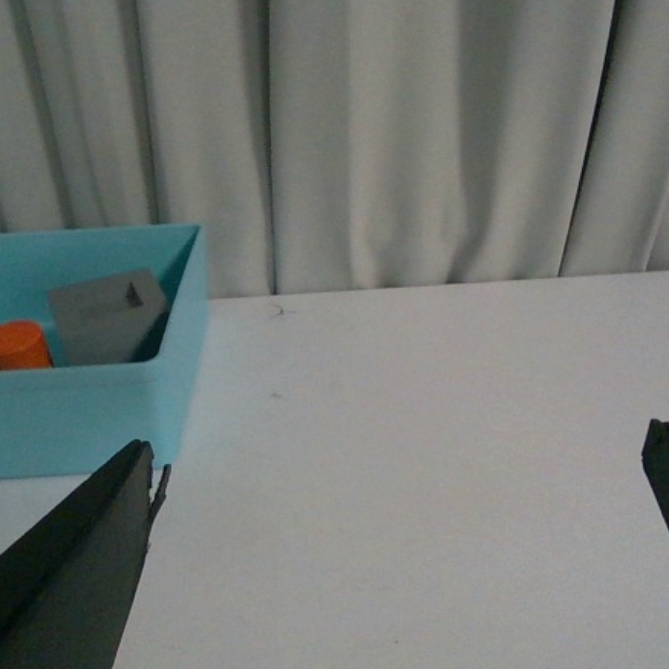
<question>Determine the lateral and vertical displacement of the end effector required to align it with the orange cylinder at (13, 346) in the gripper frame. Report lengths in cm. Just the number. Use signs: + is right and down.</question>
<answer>-24.5, 18.4</answer>
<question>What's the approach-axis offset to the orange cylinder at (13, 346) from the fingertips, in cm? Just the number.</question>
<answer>30.6</answer>
